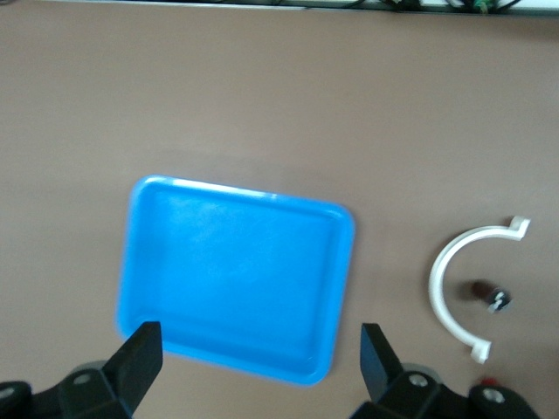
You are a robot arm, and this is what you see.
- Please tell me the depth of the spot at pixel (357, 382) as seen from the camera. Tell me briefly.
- Around 50.1 cm.
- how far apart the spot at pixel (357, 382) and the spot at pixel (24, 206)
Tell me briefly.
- Close to 61.2 cm.
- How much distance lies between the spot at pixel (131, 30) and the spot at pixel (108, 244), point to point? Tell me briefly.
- 34.4 cm or so.
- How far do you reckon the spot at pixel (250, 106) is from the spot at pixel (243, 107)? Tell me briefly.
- That's roughly 1.1 cm.
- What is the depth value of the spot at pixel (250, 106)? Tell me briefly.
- It's 50.6 cm away.
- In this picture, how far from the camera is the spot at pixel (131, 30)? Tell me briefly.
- It's 52.8 cm away.
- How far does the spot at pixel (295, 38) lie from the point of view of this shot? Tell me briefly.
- 49.3 cm, roughly.
